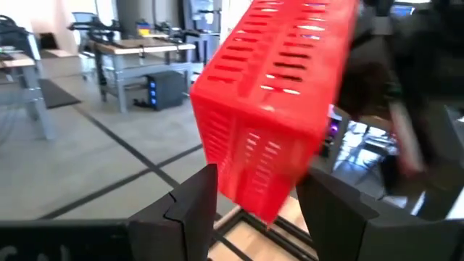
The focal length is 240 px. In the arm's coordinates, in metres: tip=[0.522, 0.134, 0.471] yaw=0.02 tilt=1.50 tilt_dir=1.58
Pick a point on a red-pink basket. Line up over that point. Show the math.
Red-pink basket: at (275, 109)
Going straight down, the gripper lands at: (255, 173)
Error right in the image: about 0.000 m
Error up in the image: about -0.016 m (as if seen from straight overhead; perspective puts the point's pixel above the landing spot)
Image right, in the arm's axes = (cos(yaw), sin(yaw)) = (cos(0.02), sin(0.02)) = (1.000, 0.020)
Image up, in the arm's axes = (-sin(yaw), cos(yaw)) = (-0.020, 1.000)
Move = error right * image right + error up * image up = 0.000 * (1.000, 0.020) + (-0.016) * (-0.020, 1.000) = (0.000, -0.016) m
New position = tip + move = (0.522, 0.134) + (0.000, -0.016) = (0.522, 0.118) m
Length of the move = sqrt(0.000^2 + (-0.016)^2) = 0.016 m
Already lined up (within 0.02 m)? 0.016 < 0.02, so yes
